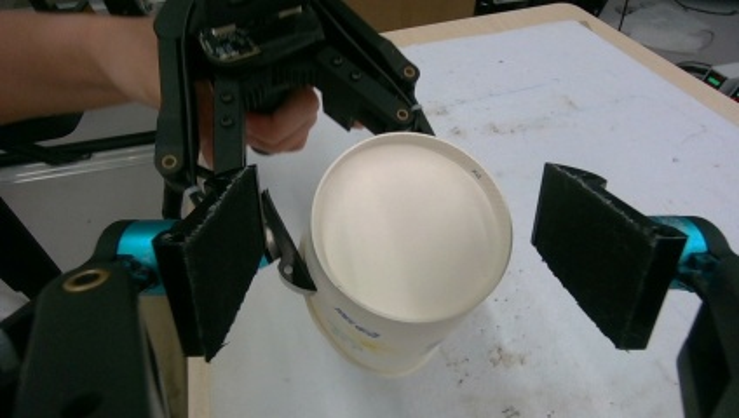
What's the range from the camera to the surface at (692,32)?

Around 189.8 cm.

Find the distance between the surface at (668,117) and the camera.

Around 38.1 cm.

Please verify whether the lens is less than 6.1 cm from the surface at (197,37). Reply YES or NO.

NO.

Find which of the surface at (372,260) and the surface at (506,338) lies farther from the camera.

The surface at (506,338).

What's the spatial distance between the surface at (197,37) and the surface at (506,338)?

Around 23.2 cm.

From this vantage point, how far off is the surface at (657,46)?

Around 182.4 cm.

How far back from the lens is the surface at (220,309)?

Around 7.6 cm.

